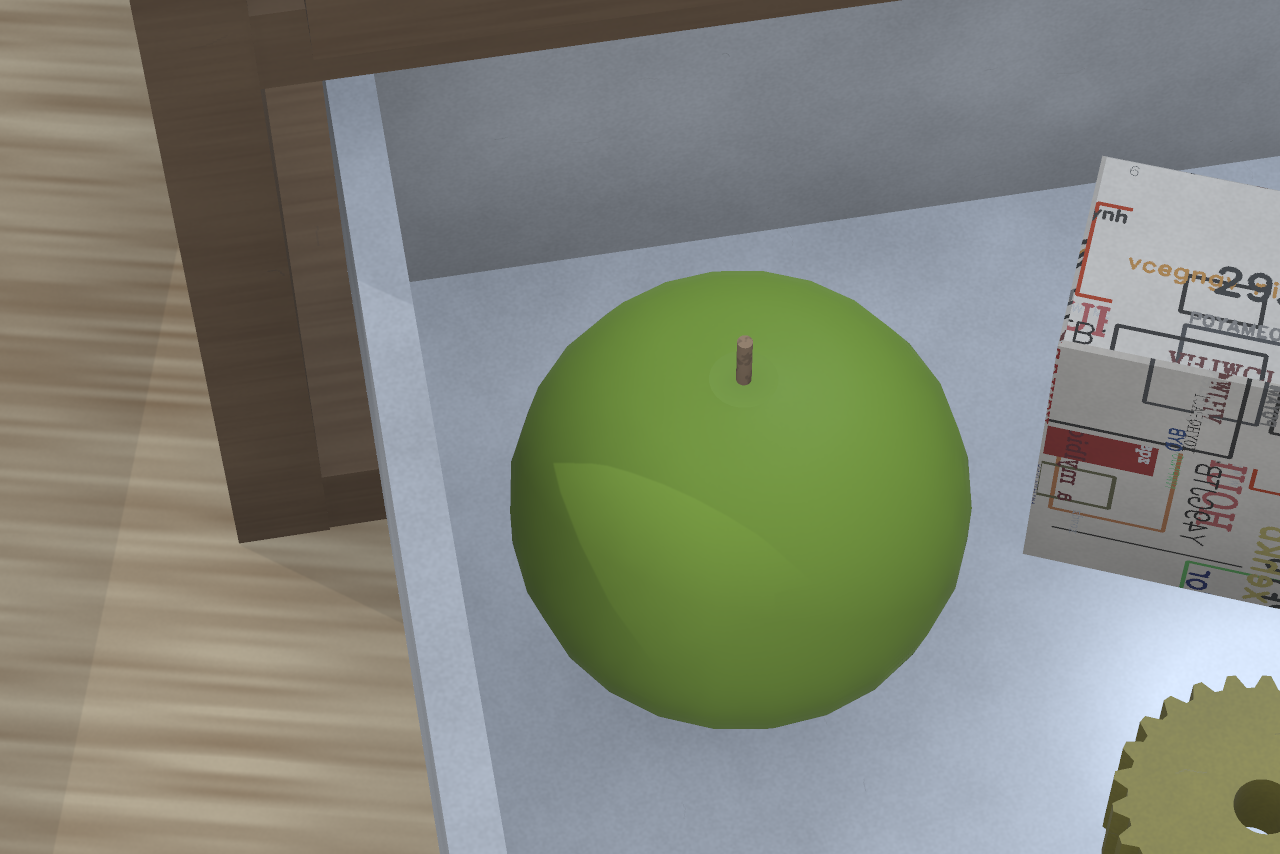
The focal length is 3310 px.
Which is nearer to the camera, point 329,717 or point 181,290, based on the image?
point 329,717

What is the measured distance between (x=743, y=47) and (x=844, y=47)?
0.019 m

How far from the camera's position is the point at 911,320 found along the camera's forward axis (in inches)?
24.46

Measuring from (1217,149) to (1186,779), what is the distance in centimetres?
14.5

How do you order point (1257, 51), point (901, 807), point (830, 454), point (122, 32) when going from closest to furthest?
point (830, 454)
point (901, 807)
point (1257, 51)
point (122, 32)

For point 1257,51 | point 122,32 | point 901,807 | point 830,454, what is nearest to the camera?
point 830,454

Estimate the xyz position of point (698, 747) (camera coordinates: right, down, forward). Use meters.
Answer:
(0.010, 0.055, 0.571)

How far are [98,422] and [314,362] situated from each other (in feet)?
0.152

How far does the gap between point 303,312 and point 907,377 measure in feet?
0.457

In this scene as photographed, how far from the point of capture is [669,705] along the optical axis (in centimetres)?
54.1

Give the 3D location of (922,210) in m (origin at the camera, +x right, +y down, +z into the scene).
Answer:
(0.054, -0.042, 0.636)

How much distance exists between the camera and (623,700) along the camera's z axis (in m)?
0.576

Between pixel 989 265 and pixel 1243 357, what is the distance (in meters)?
0.100

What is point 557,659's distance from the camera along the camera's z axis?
0.581 m

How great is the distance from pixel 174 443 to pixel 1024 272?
165mm

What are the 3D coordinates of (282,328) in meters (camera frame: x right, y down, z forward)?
(-0.061, -0.017, 0.566)

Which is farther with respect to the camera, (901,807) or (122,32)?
(122,32)

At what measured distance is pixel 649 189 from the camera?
0.617m

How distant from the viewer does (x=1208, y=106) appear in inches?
24.64

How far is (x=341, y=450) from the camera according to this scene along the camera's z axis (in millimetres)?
609

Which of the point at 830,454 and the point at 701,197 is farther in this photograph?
the point at 701,197

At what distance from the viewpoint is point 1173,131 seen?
630 mm

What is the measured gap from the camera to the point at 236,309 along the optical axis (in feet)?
1.835
